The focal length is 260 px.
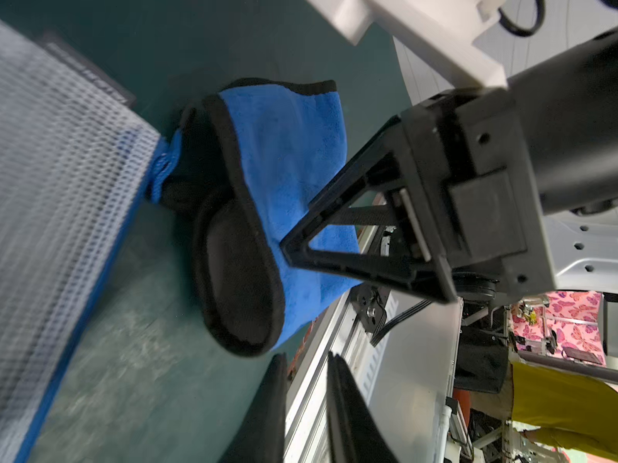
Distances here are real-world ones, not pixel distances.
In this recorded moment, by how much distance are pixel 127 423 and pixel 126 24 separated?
0.586 ft

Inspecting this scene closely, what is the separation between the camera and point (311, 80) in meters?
0.234

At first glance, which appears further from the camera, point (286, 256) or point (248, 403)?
point (248, 403)

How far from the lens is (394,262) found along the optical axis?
11.0 cm

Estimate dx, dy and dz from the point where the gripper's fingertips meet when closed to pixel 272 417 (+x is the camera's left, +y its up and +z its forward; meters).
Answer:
(0.011, 0.002, -0.026)

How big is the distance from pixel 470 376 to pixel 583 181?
1.150 metres

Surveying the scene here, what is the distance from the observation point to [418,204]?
90 millimetres

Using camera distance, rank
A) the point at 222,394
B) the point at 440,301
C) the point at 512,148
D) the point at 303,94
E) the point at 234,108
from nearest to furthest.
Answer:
the point at 512,148
the point at 440,301
the point at 234,108
the point at 222,394
the point at 303,94

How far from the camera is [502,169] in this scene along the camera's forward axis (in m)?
0.077

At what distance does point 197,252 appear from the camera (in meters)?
0.147

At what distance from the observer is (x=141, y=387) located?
0.129 m

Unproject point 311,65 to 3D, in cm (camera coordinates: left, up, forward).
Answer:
(-0.3, 14.3, 23.6)

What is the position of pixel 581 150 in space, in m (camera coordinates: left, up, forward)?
(-0.090, 0.025, 0.083)

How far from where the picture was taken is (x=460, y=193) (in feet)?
0.271

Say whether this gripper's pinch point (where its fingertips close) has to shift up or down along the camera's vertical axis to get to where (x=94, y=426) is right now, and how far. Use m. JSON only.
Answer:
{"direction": "down", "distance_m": 0.031}

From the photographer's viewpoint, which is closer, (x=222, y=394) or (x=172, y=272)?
(x=172, y=272)

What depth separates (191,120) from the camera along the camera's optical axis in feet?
0.488

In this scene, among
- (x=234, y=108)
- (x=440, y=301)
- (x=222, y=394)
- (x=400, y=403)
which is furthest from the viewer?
(x=400, y=403)

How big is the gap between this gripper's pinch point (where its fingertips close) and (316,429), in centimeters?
18.0

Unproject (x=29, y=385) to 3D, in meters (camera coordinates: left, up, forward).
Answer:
(0.106, -0.055, 0.101)

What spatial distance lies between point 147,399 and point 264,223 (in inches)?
3.95

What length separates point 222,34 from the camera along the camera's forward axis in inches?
6.46

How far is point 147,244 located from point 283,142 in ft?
0.307

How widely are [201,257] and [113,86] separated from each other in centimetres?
8.7

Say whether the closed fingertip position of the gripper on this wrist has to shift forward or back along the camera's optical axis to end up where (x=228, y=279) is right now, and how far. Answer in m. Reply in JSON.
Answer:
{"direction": "forward", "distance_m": 0.060}

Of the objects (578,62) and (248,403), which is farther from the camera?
(248,403)

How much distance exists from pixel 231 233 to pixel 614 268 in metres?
0.317
